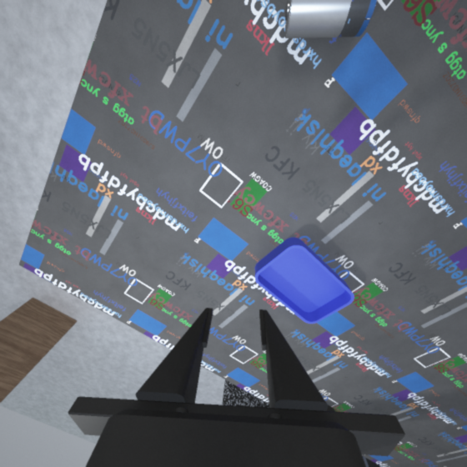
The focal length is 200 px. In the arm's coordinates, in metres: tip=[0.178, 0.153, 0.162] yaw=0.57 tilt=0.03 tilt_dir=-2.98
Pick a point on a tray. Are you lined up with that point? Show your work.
Tray: pixel (302, 281)
Spot straight below the gripper: (242, 239)
Error right in the picture ~ 0.071 m
Error up in the picture ~ -0.053 m
Picture right, in the arm's axes = (cos(yaw), sin(yaw)) = (cos(0.57), sin(0.57)) = (0.842, 0.540)
Picture up, in the arm's axes = (-sin(yaw), cos(yaw)) = (-0.540, 0.842)
Move = error right * picture right + error up * picture up = 0.071 * (0.842, 0.540) + (-0.053) * (-0.540, 0.842) = (0.088, -0.006) m
Goal = tip + move = (0.178, 0.153) + (0.088, -0.006) = (0.266, 0.147) m
Distance to move = sqrt(0.088**2 + (-0.006)**2) = 0.088 m
Lined up (within 0.02 m)? 0.088 >= 0.02, so no
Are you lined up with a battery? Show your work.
Battery: pixel (328, 17)
Spot straight below the gripper: (242, 239)
Error right in the picture ~ 0.053 m
Error up in the picture ~ 0.170 m
Picture right, in the arm's axes = (cos(yaw), sin(yaw)) = (cos(0.57), sin(0.57)) = (0.842, 0.540)
Picture up, in the arm's axes = (-sin(yaw), cos(yaw)) = (-0.540, 0.842)
Move = error right * picture right + error up * picture up = 0.053 * (0.842, 0.540) + 0.170 * (-0.540, 0.842) = (-0.047, 0.172) m
Goal = tip + move = (0.178, 0.153) + (-0.047, 0.172) = (0.131, 0.325) m
Distance to move = sqrt((-0.047)**2 + 0.172**2) = 0.178 m
Lined up (within 0.02 m)? 0.178 >= 0.02, so no
